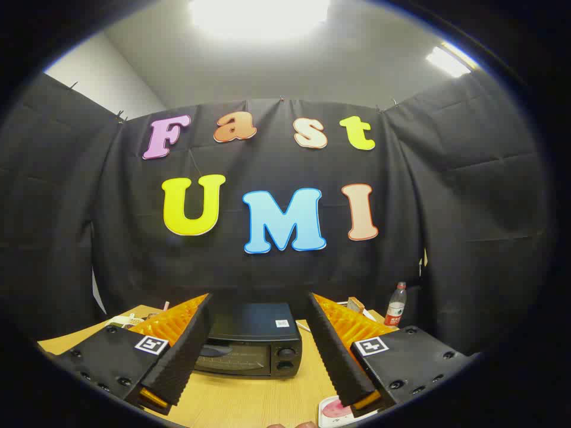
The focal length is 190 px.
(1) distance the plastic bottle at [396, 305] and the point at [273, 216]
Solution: A string stretched from the plastic bottle at [396, 305] to the point at [273, 216] would measure 65 cm.
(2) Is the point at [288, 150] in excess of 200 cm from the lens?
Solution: no
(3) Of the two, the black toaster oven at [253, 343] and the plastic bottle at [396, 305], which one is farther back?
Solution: In terms of distance to the camera, between the black toaster oven at [253, 343] and the plastic bottle at [396, 305] the larger belongs to the plastic bottle.
